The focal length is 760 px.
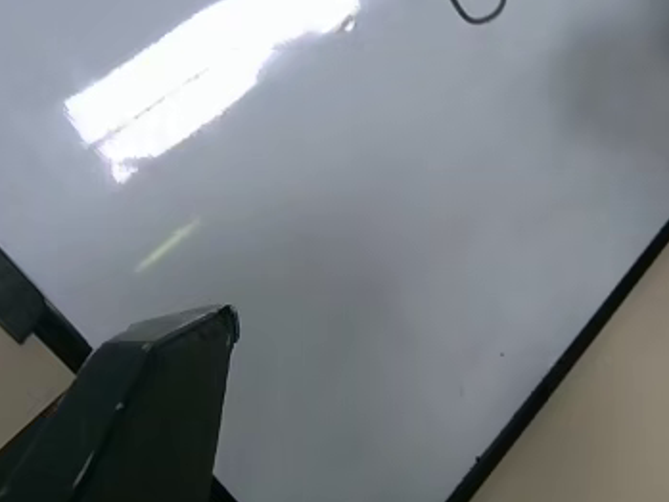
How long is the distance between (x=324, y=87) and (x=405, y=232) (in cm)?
3.7

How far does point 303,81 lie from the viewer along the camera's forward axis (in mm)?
167

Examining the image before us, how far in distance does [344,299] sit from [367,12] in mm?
67

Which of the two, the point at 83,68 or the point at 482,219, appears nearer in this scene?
the point at 83,68

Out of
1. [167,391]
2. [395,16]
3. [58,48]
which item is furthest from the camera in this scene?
[395,16]

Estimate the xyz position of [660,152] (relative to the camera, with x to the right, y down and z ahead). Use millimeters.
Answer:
(93, -29, 208)

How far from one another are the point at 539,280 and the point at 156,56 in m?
0.10

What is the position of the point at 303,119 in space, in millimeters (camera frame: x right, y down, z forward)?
(-6, -28, 165)

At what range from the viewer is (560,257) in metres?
0.19

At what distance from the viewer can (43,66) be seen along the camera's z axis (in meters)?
0.15

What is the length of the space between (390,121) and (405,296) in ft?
0.13

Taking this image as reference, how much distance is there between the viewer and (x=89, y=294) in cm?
14.4

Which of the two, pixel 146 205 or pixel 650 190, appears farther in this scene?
pixel 650 190

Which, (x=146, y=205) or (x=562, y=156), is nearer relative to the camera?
(x=146, y=205)

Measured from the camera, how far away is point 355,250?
16.5cm

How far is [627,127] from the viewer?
0.671 feet

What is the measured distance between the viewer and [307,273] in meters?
0.16

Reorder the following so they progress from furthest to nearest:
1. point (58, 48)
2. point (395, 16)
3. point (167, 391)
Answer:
1. point (395, 16)
2. point (58, 48)
3. point (167, 391)

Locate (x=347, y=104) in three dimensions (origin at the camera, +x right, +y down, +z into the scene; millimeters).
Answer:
(3, -33, 170)

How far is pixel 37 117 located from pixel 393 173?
0.239 feet

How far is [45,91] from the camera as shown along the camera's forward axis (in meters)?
0.15

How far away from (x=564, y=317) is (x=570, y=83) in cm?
6.4

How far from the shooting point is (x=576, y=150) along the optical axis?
195mm
